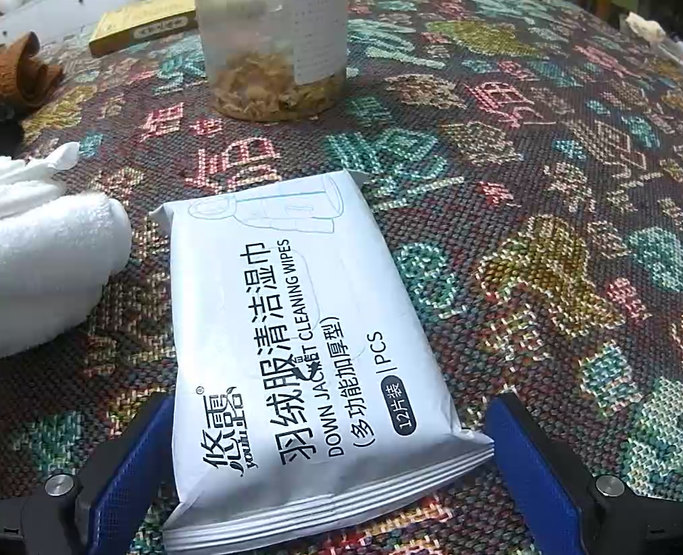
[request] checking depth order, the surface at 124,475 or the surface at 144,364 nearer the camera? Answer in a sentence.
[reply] Of the surface at 124,475 and the surface at 144,364, nearest the camera position is the surface at 124,475.
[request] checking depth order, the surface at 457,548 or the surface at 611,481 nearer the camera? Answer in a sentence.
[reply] Of the surface at 457,548 and the surface at 611,481, nearest the camera position is the surface at 611,481.
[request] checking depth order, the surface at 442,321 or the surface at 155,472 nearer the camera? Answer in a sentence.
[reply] Of the surface at 442,321 and the surface at 155,472, nearest the camera position is the surface at 155,472.
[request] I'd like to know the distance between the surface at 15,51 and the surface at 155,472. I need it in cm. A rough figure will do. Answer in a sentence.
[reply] Going straight from the surface at 15,51 to the surface at 155,472 covers 36 cm.
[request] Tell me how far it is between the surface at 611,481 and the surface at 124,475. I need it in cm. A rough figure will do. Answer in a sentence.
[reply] The 3D distance between the surface at 611,481 and the surface at 124,475 comes to 10 cm.
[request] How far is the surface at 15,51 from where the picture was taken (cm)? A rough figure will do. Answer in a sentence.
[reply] The surface at 15,51 appears at a camera distance of 23 cm.
